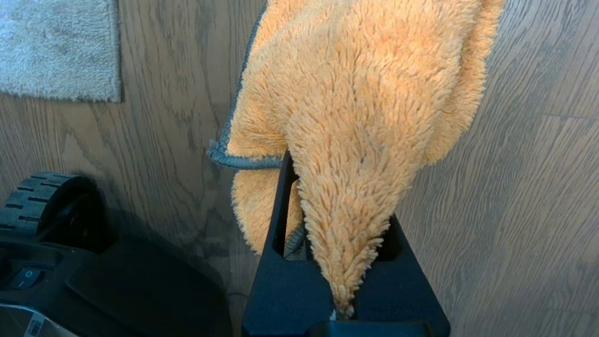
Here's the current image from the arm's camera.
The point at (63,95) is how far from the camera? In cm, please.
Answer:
43.5
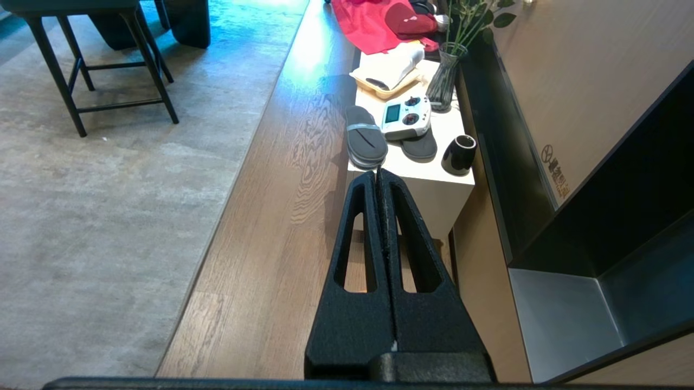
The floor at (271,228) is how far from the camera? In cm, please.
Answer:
134.1
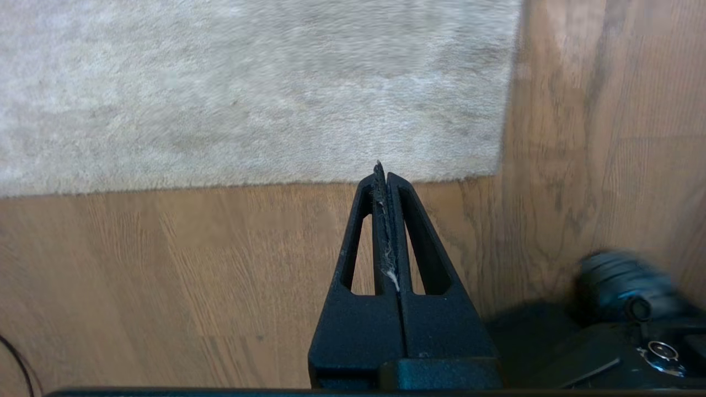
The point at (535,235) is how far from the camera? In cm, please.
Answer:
51.7
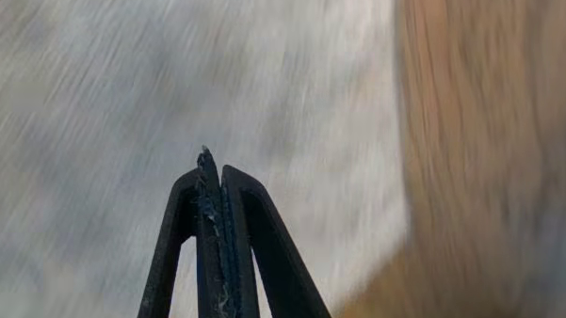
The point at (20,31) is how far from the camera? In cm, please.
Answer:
25.1
